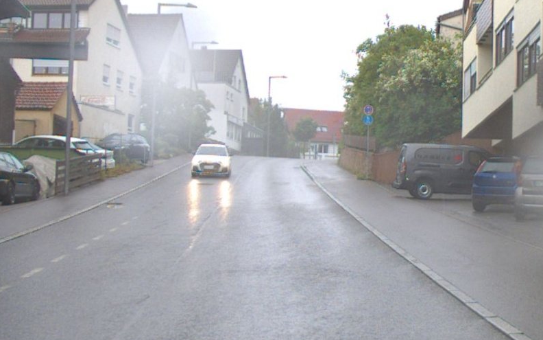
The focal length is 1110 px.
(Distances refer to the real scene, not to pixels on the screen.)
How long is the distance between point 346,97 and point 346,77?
1.01 m

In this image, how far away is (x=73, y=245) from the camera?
19907mm

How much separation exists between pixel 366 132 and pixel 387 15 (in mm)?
6312

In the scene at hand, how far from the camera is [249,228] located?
2410 centimetres

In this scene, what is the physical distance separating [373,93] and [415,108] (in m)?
3.52

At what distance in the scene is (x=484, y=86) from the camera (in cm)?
4001

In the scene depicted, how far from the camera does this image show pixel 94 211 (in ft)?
97.7

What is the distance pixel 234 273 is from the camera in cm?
1541

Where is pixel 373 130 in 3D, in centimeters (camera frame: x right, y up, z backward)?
(525, 194, -5655)

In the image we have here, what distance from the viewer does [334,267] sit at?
15.7 metres

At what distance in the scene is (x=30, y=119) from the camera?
179ft

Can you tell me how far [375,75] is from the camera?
54508 mm

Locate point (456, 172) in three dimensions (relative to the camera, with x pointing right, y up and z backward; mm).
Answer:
(6255, -100, -37150)

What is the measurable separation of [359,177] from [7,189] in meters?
23.1

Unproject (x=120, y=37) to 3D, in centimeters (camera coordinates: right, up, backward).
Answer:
(-1037, 881, -7918)

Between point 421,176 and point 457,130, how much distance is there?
43.5 ft

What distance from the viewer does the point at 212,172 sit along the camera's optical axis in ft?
171

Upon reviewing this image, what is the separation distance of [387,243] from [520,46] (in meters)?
14.1
